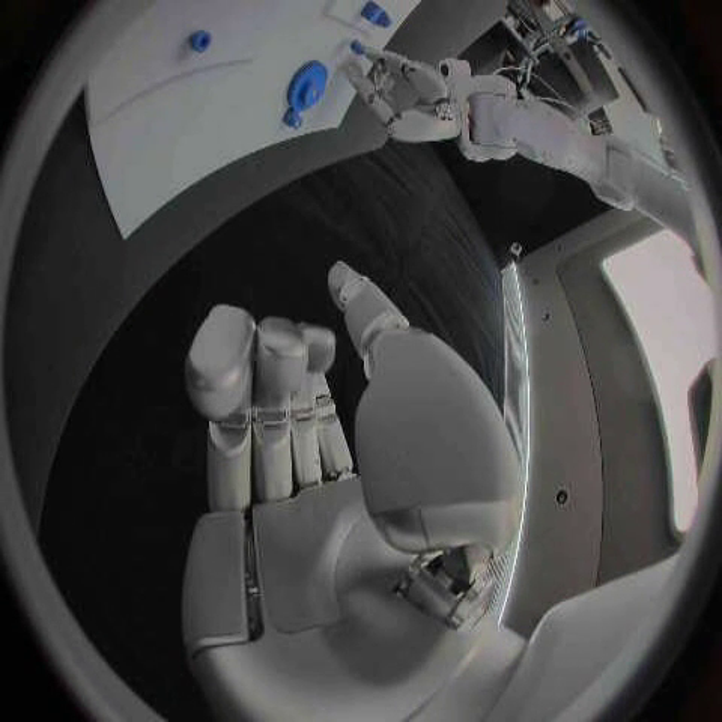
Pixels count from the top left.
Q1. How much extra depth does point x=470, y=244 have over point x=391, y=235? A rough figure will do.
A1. about 801 millimeters

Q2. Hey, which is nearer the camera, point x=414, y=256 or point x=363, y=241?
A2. point x=363, y=241

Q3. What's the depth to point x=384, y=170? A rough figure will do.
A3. about 1147 millimeters

